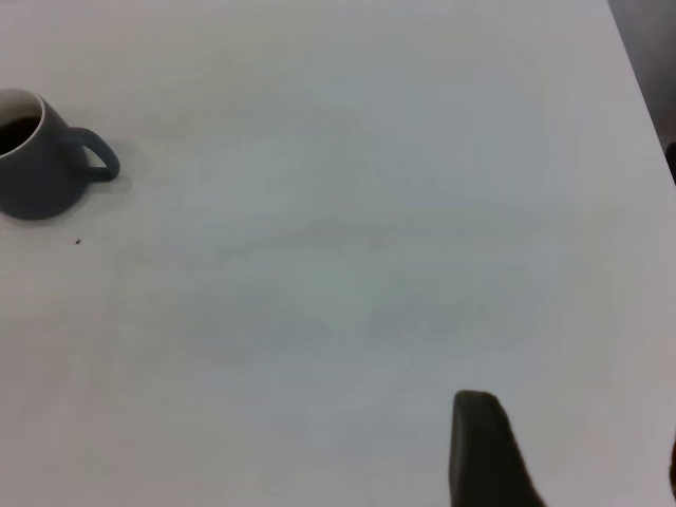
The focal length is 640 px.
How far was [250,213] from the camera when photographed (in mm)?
564

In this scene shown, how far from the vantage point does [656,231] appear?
0.538 meters

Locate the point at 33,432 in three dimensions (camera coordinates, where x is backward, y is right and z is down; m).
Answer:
(-0.479, -0.221, 0.128)

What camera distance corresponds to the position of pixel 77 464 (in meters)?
0.466

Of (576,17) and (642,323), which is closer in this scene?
(642,323)

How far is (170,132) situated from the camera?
612mm

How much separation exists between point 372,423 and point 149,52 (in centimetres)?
44.2

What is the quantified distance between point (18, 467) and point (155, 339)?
0.130 meters

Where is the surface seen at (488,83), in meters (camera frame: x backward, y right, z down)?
(-0.624, 0.151, -0.169)

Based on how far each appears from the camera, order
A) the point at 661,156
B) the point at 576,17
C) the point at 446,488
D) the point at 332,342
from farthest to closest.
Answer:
the point at 576,17 → the point at 661,156 → the point at 332,342 → the point at 446,488

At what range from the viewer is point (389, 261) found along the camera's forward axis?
1.752 feet

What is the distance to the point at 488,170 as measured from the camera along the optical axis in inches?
22.61

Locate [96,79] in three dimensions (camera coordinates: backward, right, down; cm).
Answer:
(-64.9, -23.6, -18.0)

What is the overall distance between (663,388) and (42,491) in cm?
45.2

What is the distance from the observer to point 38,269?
546 millimetres

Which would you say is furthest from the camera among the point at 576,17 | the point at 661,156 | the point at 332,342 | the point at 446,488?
the point at 576,17

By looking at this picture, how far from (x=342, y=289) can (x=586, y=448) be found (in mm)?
213

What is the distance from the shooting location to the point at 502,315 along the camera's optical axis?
0.507 metres

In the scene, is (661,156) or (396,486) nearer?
(396,486)

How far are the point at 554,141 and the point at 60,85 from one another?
48.1 cm

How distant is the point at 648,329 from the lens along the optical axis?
49.7 cm

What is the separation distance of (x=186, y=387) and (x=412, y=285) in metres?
0.194
